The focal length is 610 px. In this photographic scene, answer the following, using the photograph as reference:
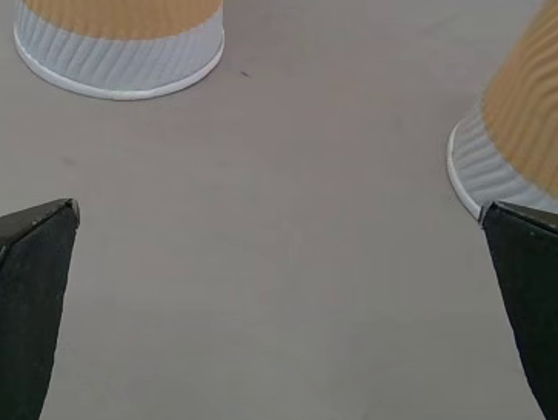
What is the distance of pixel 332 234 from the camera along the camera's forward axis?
167 millimetres

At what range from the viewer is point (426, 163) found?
194 millimetres

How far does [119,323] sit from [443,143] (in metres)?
0.120

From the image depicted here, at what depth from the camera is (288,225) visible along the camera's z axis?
0.166m

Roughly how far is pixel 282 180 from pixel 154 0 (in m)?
0.065

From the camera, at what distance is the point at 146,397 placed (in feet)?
0.416

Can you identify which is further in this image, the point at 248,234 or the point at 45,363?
the point at 248,234

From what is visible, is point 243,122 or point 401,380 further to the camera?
point 243,122

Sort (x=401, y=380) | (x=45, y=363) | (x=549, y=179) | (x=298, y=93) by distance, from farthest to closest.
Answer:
(x=298, y=93)
(x=549, y=179)
(x=401, y=380)
(x=45, y=363)

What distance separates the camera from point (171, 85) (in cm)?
19.6

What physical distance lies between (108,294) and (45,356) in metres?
0.059

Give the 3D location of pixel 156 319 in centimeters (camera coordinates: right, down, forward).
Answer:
(-2.9, 2.5, 14.0)

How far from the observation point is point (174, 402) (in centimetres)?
12.8

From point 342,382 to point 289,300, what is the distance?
0.023 metres

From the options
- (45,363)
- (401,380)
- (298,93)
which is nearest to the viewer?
(45,363)

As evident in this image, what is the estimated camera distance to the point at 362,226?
0.560 ft

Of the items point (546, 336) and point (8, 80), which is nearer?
point (546, 336)

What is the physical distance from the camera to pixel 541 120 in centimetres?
16.5

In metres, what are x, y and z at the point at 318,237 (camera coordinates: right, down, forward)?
(0.010, 0.007, 0.165)

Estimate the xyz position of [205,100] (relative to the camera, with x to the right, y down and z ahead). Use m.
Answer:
(-0.024, -0.035, 0.195)

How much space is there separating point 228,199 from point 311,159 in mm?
31

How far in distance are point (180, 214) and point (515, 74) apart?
101 mm

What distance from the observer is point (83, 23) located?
0.568 ft
